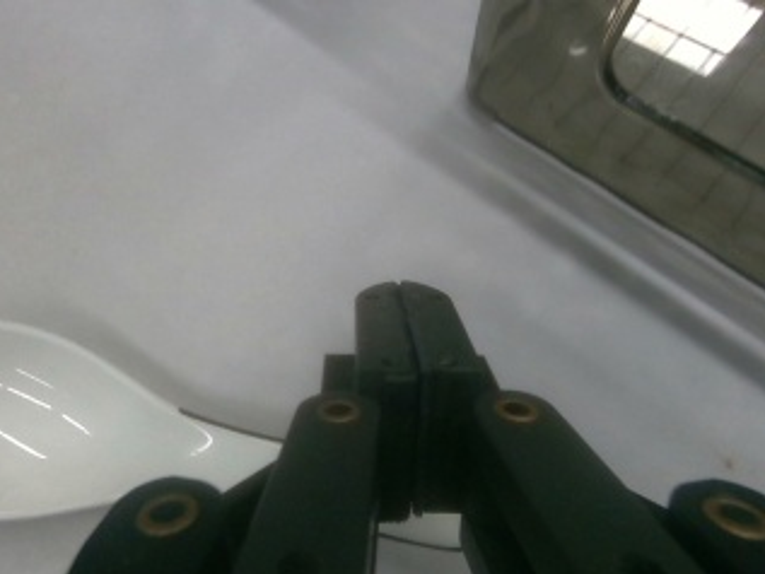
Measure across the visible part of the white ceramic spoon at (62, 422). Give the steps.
Real span ≈ 3.9 cm
Edges: (62, 341), (62, 510)
Span in the image = 510 - 341 = 169 px
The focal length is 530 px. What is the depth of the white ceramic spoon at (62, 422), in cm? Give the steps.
Depth = focal length × real span / span in the image = 530 × 3.9 / 169 = 12.2 cm
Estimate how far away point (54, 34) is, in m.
0.171
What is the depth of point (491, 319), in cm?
13.1
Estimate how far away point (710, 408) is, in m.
0.121
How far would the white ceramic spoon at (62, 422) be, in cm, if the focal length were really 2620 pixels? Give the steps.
Depth = focal length × real span / span in the image = 2620 × 3.9 / 169 = 60.5 cm
